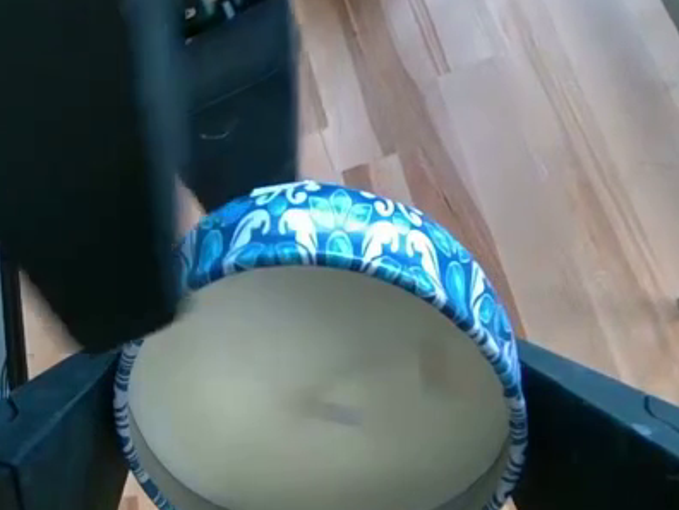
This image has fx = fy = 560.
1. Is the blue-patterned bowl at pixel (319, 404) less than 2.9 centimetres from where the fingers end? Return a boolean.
true
